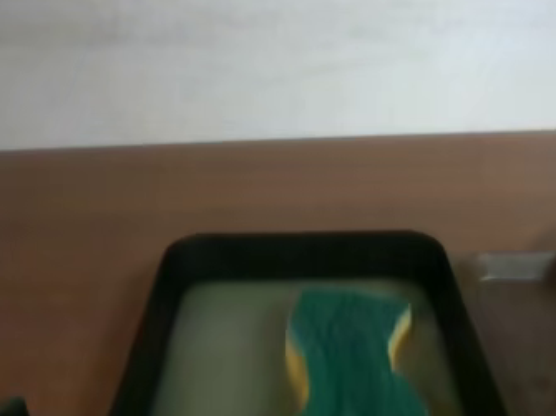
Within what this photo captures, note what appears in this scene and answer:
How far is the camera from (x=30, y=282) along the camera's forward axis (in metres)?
0.41

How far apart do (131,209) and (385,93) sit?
0.30 metres

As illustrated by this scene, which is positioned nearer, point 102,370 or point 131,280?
point 102,370

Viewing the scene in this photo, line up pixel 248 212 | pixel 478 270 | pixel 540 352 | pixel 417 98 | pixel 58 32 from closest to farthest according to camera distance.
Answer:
1. pixel 540 352
2. pixel 478 270
3. pixel 248 212
4. pixel 58 32
5. pixel 417 98

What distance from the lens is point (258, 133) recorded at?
24.56 inches

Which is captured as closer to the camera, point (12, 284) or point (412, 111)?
point (12, 284)

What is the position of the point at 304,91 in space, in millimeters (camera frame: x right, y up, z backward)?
(30, 128, -599)

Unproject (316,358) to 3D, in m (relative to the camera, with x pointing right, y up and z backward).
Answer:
(0.021, -0.081, -0.287)

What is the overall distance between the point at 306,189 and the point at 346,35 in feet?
0.58

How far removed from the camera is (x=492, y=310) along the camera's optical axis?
0.36 meters

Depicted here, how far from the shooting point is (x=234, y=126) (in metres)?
0.62

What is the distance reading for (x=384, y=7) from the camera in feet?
1.82

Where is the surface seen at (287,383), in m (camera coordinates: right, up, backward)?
(0.006, -0.101, -0.307)

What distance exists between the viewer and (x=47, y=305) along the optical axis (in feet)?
1.26

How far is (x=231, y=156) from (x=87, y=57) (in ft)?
0.59

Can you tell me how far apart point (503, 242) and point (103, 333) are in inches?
12.32

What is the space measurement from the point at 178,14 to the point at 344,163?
0.743ft

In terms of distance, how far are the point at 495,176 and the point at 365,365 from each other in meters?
0.32

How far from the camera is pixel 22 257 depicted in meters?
0.44

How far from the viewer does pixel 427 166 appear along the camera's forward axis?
1.817ft

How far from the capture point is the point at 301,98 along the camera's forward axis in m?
0.60

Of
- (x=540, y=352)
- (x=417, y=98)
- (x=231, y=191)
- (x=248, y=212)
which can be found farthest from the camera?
(x=417, y=98)

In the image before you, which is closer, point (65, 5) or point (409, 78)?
point (65, 5)
